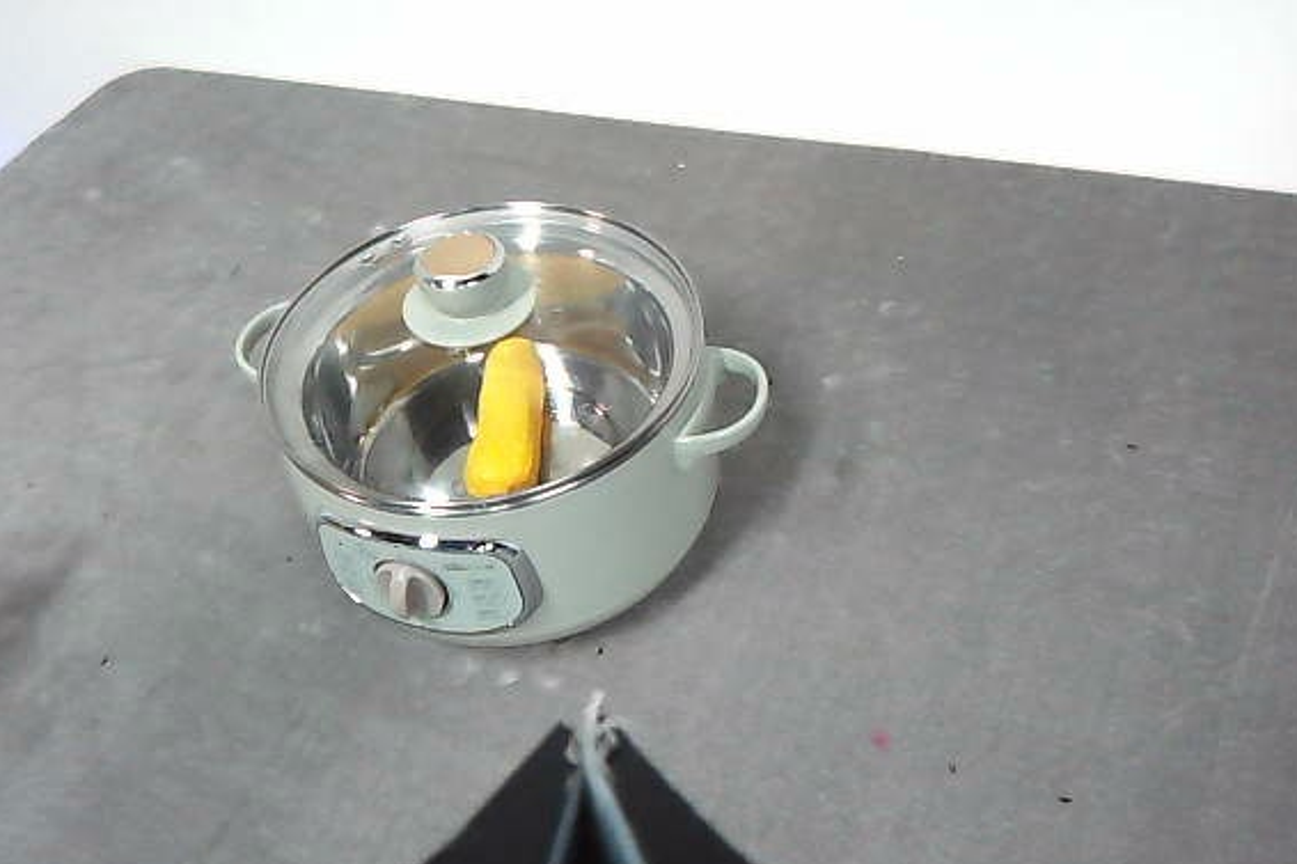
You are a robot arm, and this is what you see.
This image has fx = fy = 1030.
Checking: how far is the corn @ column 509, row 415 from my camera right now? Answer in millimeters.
594mm.
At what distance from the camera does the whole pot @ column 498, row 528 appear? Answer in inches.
19.5in.
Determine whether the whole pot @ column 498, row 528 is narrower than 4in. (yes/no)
No.
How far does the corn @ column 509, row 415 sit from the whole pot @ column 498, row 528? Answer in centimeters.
12.0cm.
